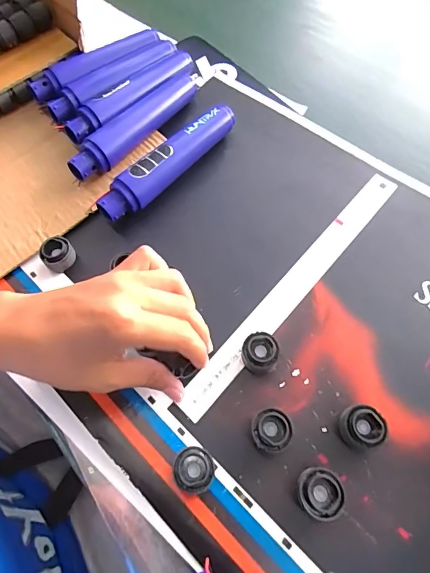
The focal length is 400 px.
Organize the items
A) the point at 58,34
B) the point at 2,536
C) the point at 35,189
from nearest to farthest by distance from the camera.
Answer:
the point at 2,536
the point at 35,189
the point at 58,34

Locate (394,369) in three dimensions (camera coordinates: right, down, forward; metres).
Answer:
(0.140, 0.063, 0.343)

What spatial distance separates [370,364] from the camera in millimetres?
344

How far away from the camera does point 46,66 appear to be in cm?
44.8

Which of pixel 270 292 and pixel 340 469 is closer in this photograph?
pixel 340 469

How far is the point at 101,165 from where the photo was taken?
0.388 metres

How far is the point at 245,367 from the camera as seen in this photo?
0.341m

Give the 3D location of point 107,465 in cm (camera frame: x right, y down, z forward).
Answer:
(-8.1, 13.0, 31.2)

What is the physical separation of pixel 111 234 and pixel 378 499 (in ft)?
1.005

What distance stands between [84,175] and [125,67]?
0.518ft

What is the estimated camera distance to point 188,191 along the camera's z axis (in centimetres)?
40.6

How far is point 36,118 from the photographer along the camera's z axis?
1.486 ft

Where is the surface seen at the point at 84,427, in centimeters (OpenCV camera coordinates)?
(-10.2, 10.7, 32.0)

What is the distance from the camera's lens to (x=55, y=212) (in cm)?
39.1

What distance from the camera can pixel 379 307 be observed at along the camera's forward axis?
0.361 meters

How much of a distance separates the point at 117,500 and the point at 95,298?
0.153 meters

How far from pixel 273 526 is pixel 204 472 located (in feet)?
0.191

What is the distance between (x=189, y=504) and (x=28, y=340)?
6.33 inches

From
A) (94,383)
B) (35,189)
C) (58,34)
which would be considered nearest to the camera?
(94,383)

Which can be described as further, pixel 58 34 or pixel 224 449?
pixel 58 34

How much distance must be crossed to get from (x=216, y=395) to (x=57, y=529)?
234 millimetres

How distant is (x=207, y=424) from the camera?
0.326 meters

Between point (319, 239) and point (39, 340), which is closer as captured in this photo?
point (39, 340)
